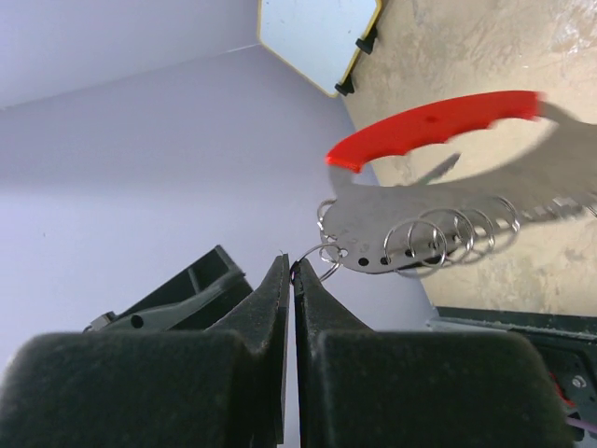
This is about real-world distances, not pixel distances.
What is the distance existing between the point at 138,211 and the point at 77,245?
135 millimetres

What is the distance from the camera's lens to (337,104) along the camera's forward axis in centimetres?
86.7

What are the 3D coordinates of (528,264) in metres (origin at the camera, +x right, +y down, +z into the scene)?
(0.284, 0.045, 0.460)

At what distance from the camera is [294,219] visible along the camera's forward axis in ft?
2.621

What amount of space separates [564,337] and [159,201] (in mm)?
727

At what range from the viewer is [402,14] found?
52.1 centimetres

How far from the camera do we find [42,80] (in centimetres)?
73.7

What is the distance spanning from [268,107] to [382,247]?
754 millimetres

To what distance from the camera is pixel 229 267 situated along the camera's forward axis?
0.220 metres

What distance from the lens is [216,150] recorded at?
0.810 meters

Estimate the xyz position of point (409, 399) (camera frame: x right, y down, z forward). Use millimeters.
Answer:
(9, 15, 32)

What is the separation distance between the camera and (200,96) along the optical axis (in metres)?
0.830

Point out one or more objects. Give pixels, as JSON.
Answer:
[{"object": "red fob", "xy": [429, 126]}]

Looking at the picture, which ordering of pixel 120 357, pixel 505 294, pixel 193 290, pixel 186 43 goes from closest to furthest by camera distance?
pixel 120 357
pixel 193 290
pixel 505 294
pixel 186 43

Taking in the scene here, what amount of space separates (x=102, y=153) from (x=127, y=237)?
19.4 cm

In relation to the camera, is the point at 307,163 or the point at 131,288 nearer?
the point at 131,288

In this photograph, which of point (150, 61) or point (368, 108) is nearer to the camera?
point (368, 108)

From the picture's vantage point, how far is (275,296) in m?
0.103
